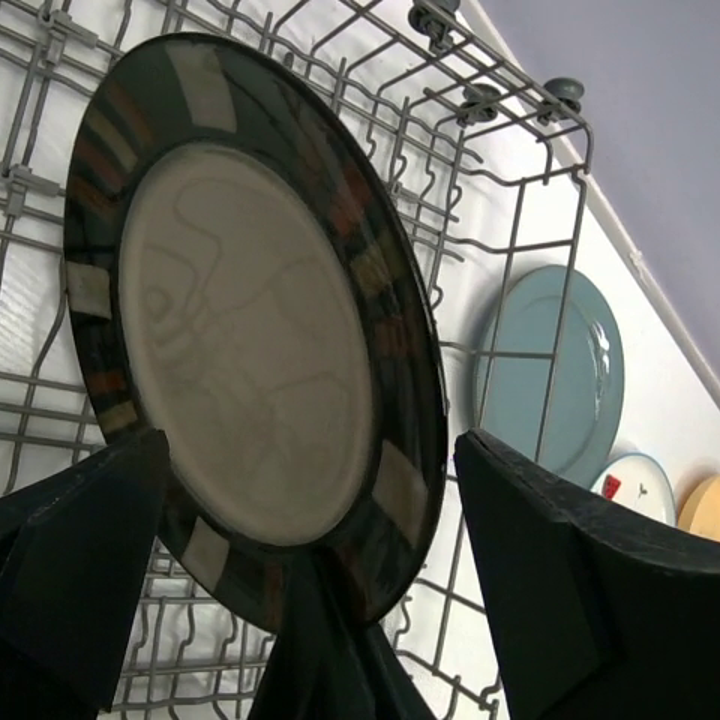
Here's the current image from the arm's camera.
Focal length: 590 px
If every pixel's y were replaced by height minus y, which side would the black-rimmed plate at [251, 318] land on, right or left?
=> left
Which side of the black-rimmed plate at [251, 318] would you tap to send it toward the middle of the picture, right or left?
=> left
